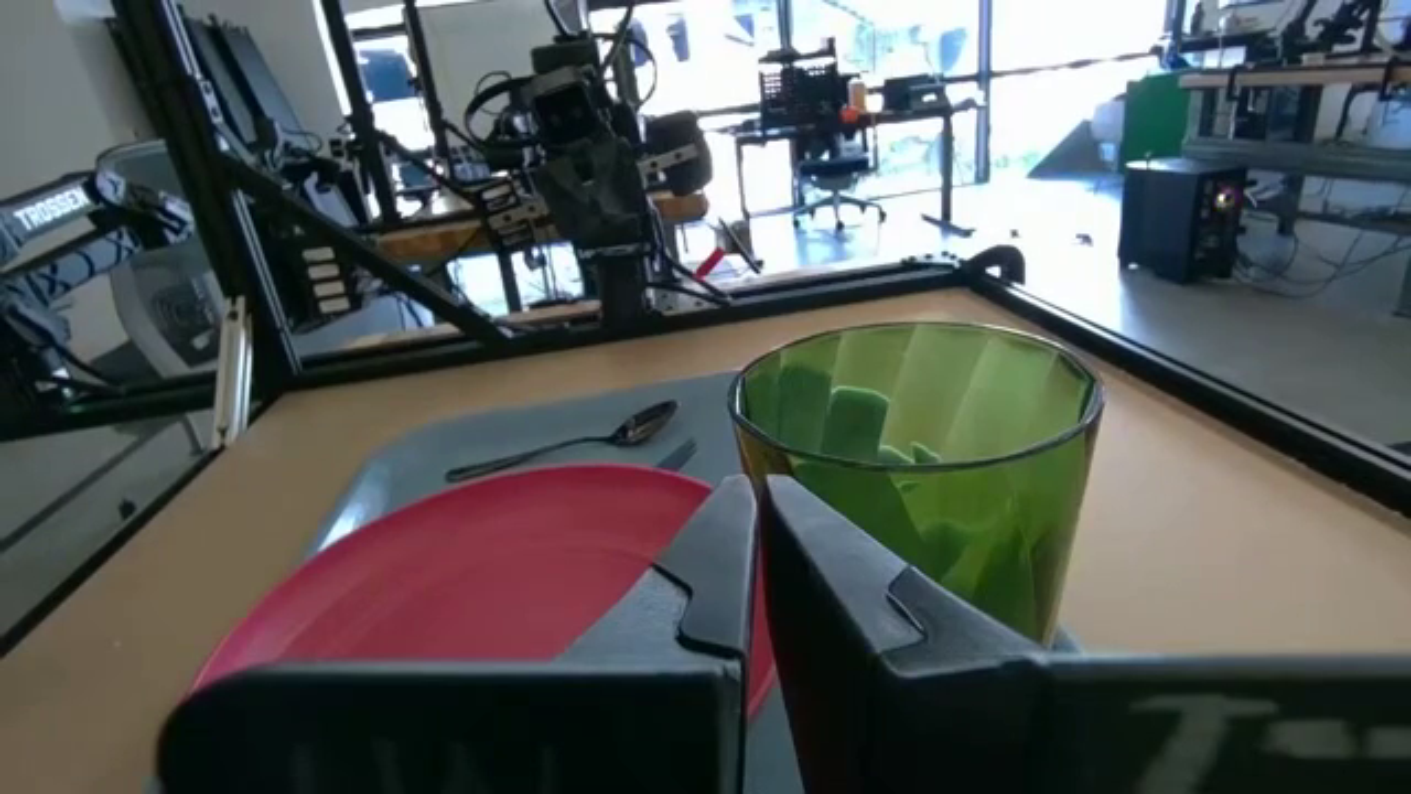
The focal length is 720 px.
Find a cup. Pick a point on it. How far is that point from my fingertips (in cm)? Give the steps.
Where the fingertips would meet: at (769, 519), depth: about 10.9 cm
Cup: at (929, 420), depth: about 20.8 cm
Forward = object depth - fingertip depth = 20.8 - 10.9 = 9.9 cm
Right of the fingertips: about 5.6 cm
Down from the fingertips: about -1.2 cm
Total distance = sqrt(forward^2 + right^2 + down^2) = sqrt(9.9^2 + 5.6^2 + (-1.2)^2) = 11.4 cm
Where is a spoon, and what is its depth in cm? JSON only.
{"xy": [649, 420], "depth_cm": 49.4}
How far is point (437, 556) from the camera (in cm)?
36.7
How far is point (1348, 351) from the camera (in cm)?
249.0
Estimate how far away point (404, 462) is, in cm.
49.6
